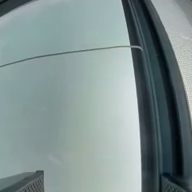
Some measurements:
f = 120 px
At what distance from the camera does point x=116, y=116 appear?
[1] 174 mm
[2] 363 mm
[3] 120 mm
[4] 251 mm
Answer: 1
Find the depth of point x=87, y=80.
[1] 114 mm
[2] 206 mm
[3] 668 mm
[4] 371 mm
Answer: 2
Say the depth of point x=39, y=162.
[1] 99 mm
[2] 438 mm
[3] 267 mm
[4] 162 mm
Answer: 4
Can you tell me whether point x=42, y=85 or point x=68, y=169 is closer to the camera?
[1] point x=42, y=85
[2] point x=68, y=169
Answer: 2
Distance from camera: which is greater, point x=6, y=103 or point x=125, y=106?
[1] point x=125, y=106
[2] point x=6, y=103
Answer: 2
